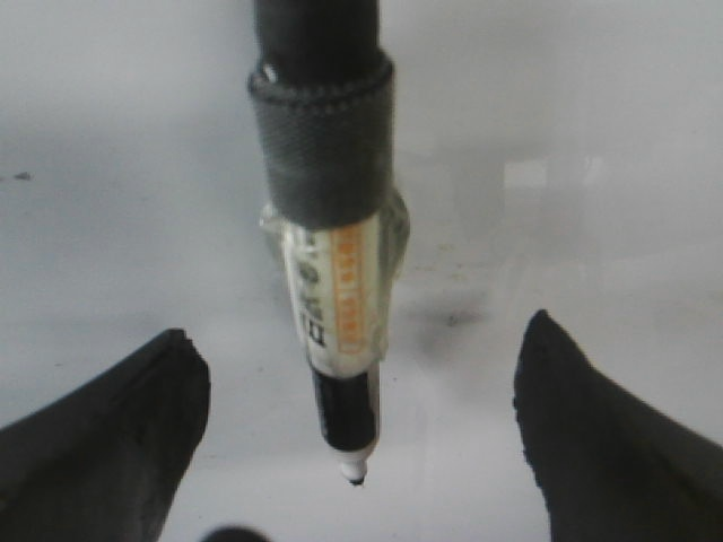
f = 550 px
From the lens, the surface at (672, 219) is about 12.6 cm away.
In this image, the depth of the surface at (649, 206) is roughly 12.3 cm.
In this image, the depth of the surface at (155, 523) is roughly 9.3 cm.
